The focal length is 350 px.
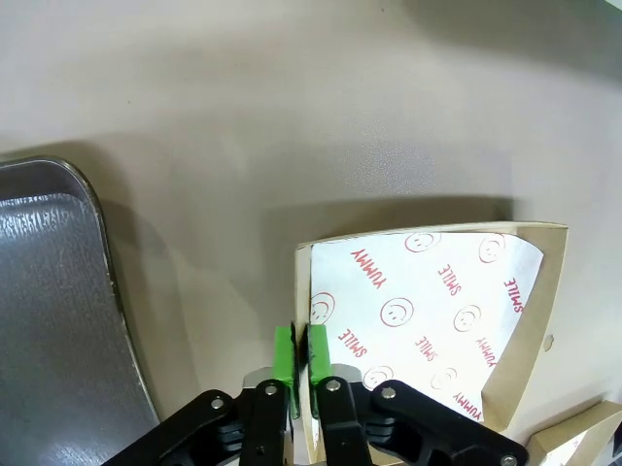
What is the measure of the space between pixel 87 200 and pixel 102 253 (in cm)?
2.7

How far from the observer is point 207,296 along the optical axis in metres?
0.166

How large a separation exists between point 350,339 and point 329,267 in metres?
0.044

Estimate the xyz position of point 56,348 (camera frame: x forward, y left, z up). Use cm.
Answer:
(16.2, 15.0, -6.5)

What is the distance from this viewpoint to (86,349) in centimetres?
16.4

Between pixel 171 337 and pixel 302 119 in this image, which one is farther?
pixel 171 337

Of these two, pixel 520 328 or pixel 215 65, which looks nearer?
pixel 215 65

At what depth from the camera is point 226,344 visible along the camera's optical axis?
17.5 centimetres

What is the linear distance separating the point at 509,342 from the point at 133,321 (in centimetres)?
22.0

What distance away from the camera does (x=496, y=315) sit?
0.601 ft

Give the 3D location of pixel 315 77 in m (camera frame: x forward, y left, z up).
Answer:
(0.140, -0.002, 0.069)

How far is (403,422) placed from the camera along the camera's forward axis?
9.1 centimetres

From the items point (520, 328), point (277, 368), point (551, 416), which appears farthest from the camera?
point (551, 416)

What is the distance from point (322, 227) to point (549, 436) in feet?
0.940

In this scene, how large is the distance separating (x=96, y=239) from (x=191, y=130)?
7.0 centimetres

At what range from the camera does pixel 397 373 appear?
0.620ft

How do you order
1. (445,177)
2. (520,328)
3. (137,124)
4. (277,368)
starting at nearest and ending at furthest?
1. (277,368)
2. (137,124)
3. (445,177)
4. (520,328)

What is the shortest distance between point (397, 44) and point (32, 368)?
28.1 centimetres

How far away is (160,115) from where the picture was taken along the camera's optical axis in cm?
13.8

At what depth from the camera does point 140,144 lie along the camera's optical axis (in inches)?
5.55

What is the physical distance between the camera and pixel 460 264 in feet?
0.556

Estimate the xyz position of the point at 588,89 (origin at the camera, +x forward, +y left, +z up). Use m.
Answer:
(0.150, -0.168, 0.089)

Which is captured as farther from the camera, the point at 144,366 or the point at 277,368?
the point at 144,366
